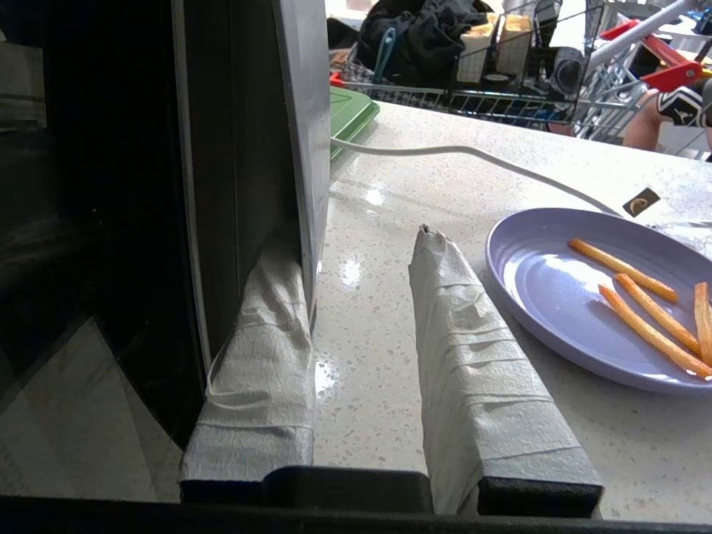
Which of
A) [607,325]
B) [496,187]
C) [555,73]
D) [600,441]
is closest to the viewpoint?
[600,441]

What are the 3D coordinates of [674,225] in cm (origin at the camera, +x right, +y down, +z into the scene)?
(30.1, -3.9, 47.5)

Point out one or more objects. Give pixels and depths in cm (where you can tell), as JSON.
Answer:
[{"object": "wire basket", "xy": [496, 90]}, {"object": "silver handle strip", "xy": [300, 147]}, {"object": "white cable", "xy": [460, 150]}, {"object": "green board", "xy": [349, 115], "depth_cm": 54.7}]

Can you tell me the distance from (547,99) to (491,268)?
766 millimetres

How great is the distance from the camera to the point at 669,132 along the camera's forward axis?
1943 mm

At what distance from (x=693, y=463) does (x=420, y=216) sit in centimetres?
26.6

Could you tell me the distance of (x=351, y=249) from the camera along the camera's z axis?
40.0cm

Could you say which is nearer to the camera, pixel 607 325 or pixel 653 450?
pixel 653 450

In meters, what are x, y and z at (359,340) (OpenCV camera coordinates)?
(0.001, 0.050, 0.323)

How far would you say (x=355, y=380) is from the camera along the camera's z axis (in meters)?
0.295

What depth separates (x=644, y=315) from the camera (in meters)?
0.380

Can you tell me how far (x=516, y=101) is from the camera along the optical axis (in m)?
1.001

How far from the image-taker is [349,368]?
11.94 inches

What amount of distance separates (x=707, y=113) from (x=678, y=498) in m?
1.841

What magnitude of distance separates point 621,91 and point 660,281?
731 mm

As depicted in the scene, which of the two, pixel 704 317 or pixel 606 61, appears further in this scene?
pixel 606 61

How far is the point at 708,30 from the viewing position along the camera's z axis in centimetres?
190.2

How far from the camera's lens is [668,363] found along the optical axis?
33.9cm
